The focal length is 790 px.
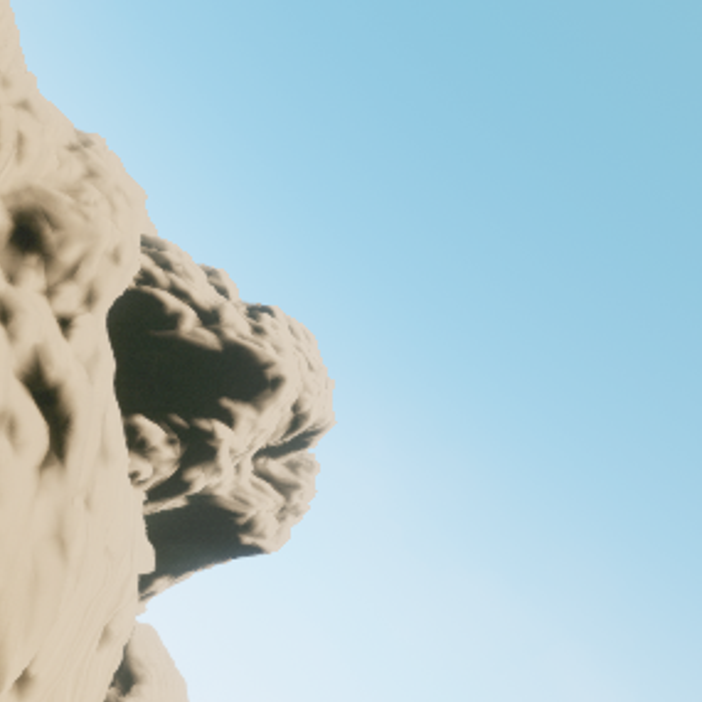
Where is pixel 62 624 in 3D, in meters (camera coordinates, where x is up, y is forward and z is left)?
(-8.33, 24.68, 9.08)

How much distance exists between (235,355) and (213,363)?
1725mm

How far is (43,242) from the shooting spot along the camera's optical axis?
100 feet

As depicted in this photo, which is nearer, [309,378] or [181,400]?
[181,400]

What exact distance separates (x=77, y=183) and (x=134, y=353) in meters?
13.4

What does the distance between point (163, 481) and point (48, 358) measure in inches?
750

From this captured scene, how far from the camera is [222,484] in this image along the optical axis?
179 feet

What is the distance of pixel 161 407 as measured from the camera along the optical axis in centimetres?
4475

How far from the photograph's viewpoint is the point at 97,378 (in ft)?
95.5

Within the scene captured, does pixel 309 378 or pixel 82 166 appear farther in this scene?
pixel 309 378

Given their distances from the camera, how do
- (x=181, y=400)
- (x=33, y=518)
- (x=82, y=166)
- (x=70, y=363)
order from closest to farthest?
(x=33, y=518)
(x=70, y=363)
(x=82, y=166)
(x=181, y=400)

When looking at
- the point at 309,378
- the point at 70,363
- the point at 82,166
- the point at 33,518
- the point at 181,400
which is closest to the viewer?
the point at 33,518

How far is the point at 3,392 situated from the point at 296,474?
40.5 meters

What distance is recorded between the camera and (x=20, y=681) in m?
24.2

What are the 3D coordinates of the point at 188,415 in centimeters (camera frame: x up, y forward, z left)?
(-357, 4606, 977)

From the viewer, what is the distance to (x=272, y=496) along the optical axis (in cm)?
5880

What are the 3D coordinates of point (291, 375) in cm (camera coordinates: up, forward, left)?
(-132, 5098, 415)

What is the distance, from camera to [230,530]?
5609cm

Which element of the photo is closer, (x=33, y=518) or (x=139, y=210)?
(x=33, y=518)

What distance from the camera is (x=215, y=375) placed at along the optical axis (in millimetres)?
47241

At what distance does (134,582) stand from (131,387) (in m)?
15.9

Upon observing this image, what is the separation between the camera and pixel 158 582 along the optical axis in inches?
2359

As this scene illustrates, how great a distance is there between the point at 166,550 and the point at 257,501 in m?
7.61
